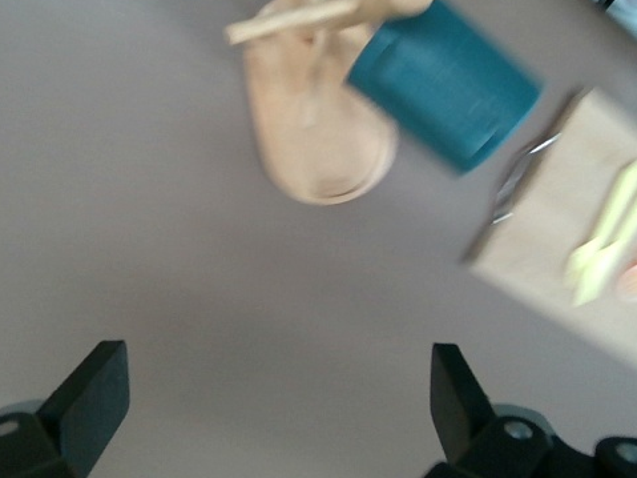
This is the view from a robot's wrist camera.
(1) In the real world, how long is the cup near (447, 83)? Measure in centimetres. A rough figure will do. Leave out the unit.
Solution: 9
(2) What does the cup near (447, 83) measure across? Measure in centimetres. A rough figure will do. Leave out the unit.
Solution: 7
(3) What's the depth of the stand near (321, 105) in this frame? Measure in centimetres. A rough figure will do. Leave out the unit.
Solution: 52
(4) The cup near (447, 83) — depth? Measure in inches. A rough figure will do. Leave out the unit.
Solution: 11
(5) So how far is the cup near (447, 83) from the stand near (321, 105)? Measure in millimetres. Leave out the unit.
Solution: 255
